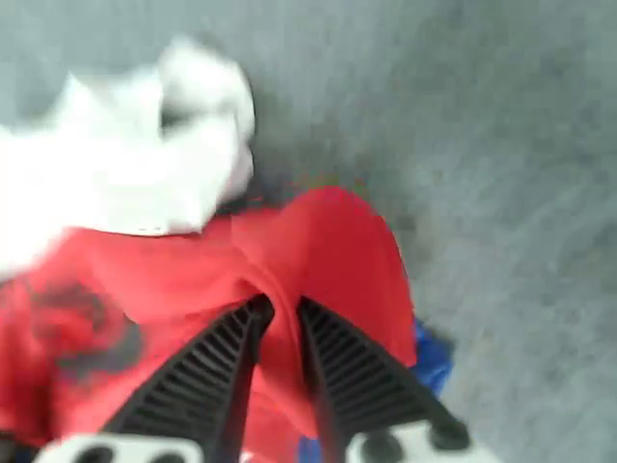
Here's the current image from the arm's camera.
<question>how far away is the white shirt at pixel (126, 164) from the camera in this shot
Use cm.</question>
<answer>22.4 cm</answer>
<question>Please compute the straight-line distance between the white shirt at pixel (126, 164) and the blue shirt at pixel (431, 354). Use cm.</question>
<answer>18.4 cm</answer>
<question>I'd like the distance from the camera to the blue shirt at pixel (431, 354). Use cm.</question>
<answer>22.3 cm</answer>
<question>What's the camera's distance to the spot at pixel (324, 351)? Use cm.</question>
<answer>10.6 cm</answer>
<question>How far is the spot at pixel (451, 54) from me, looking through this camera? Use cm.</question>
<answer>21.2 cm</answer>
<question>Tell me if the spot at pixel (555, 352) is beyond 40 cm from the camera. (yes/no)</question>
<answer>No</answer>
